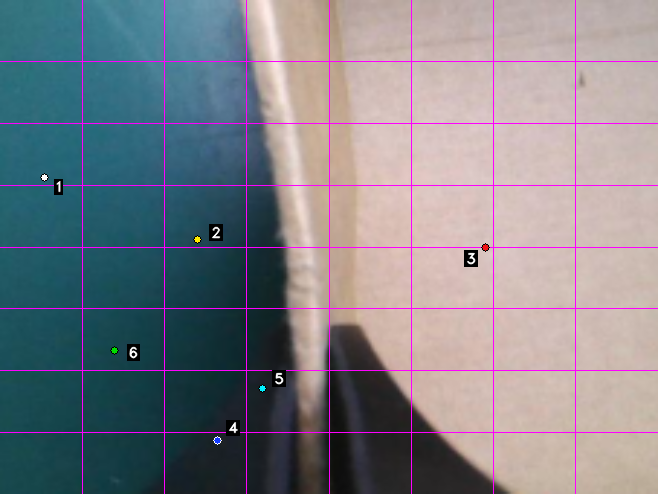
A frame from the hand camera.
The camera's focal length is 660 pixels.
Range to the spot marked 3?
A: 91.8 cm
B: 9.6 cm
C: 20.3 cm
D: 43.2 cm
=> C: 20.3 cm
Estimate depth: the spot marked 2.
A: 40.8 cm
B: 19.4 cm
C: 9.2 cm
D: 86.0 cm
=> B: 19.4 cm
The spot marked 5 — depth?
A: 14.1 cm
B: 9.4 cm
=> B: 9.4 cm
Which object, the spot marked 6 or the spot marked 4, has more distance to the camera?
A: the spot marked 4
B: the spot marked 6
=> B: the spot marked 6
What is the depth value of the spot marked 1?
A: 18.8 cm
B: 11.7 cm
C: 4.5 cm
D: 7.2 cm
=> A: 18.8 cm
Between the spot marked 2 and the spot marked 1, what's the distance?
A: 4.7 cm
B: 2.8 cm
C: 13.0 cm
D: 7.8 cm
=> A: 4.7 cm
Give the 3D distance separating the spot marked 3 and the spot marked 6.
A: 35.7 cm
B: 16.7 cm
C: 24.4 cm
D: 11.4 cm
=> D: 11.4 cm
